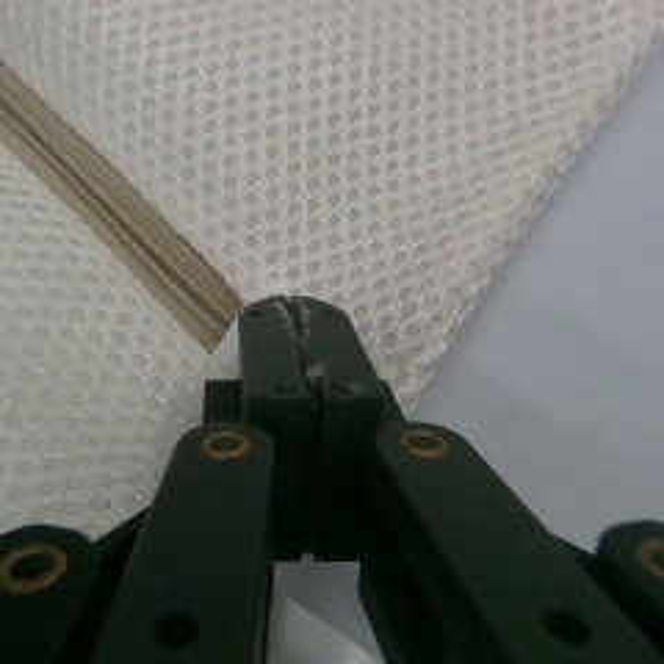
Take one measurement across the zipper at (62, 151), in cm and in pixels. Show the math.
True span ≈ 1.2 cm
Endpoints: (38, 176), (79, 135)
Apparent span = sqrt((79 - 38)^2 + (176 - 135)^2) = 58 px
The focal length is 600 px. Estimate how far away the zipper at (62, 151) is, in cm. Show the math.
Depth = focal length * true span / apparent span = 600 * 1.2 / 58 = 12.4 cm
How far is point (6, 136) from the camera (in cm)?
12.4
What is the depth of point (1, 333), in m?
0.099
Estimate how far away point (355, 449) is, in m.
0.074
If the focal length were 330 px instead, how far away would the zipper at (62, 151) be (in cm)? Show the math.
Depth = focal length * true span / apparent span = 330 * 1.2 / 58 = 6.8 cm
